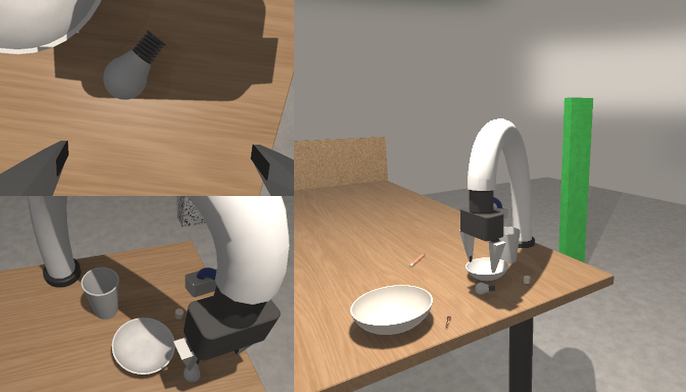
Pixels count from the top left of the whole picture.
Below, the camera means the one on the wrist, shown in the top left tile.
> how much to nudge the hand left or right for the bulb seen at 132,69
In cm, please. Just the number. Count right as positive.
-1.5
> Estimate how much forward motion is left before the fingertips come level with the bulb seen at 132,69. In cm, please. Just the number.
5.9
